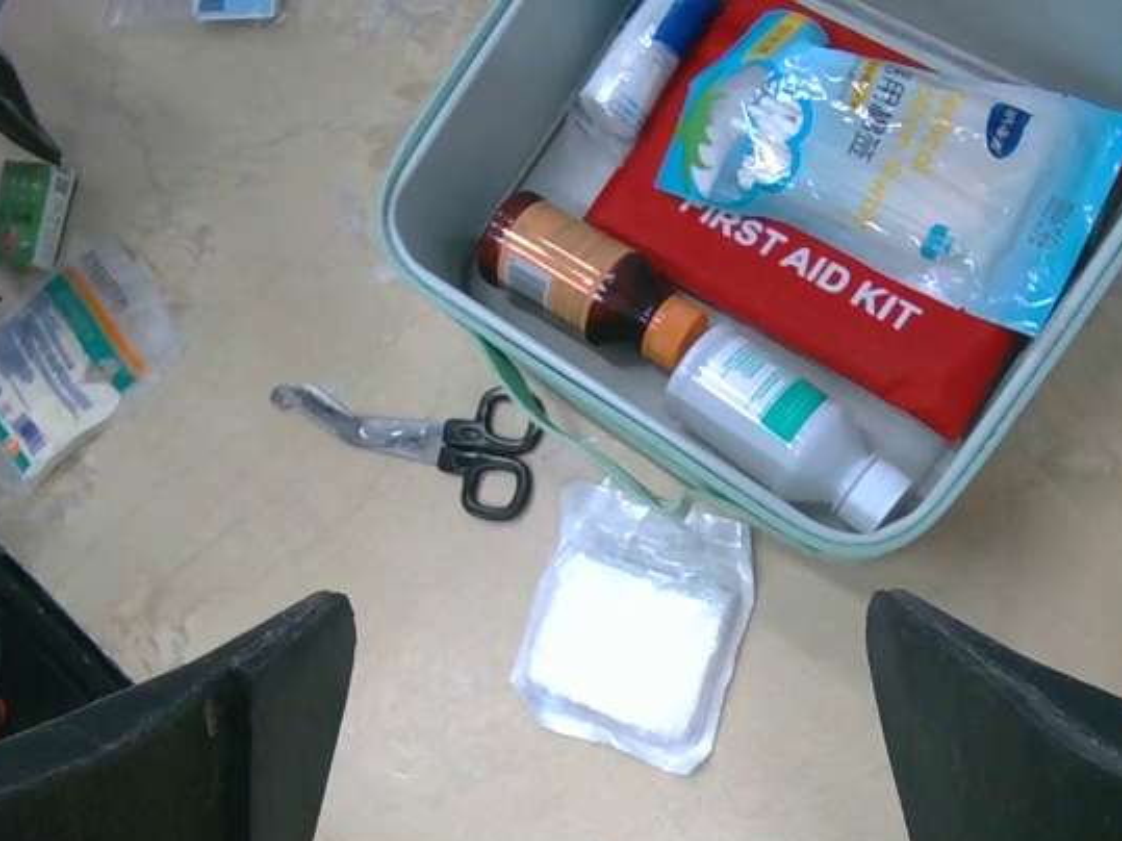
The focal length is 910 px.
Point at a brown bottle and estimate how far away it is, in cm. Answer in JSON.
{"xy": [592, 282], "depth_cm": 37.0}
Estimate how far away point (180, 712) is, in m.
0.092
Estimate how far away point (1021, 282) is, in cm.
35.1
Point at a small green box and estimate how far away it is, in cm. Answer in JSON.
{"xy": [34, 198], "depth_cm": 48.9}
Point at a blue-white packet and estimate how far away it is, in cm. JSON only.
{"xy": [935, 171], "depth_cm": 35.7}
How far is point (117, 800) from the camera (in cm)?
8.0
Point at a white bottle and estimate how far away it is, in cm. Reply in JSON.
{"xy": [740, 400], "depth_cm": 35.1}
